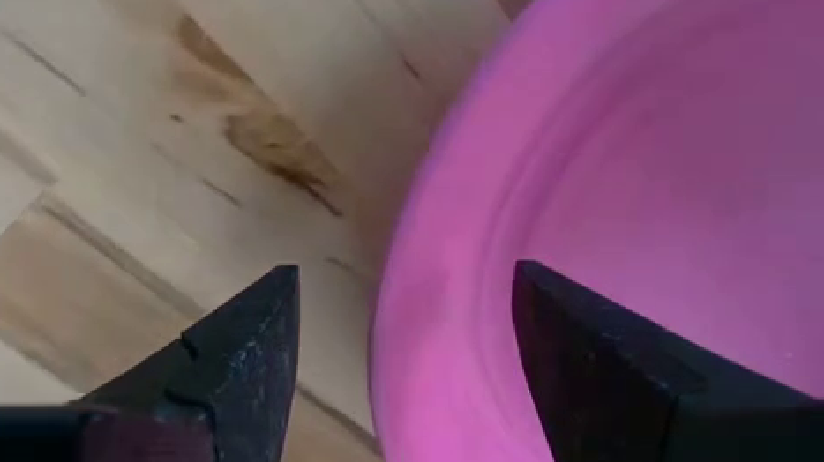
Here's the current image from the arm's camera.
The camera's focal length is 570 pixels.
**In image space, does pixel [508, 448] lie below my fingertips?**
Yes.

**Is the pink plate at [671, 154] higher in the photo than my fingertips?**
Yes.

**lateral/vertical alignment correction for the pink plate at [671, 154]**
2.2 inches right and 0.8 inches up to line up with the pink plate.

